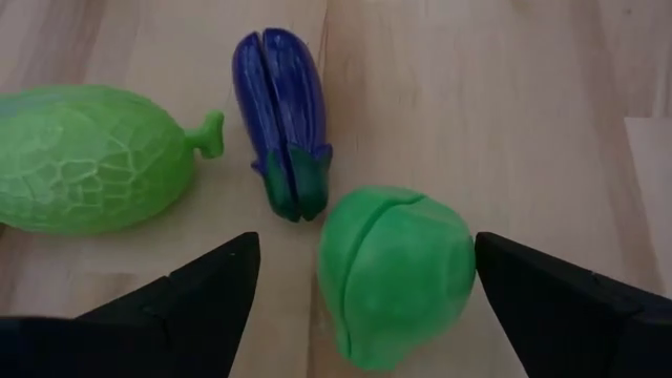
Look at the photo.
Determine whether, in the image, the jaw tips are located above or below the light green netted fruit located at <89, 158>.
Below.

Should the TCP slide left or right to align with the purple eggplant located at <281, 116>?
Left.

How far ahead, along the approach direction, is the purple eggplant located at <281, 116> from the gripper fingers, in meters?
0.026 meters.

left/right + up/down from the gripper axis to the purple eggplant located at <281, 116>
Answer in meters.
Left by 0.030 meters, then up by 0.039 meters.

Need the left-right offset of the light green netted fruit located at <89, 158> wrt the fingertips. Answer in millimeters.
Left by 85 millimeters.

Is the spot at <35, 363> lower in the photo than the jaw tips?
Yes.

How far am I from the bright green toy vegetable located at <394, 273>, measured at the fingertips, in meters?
0.022 meters.

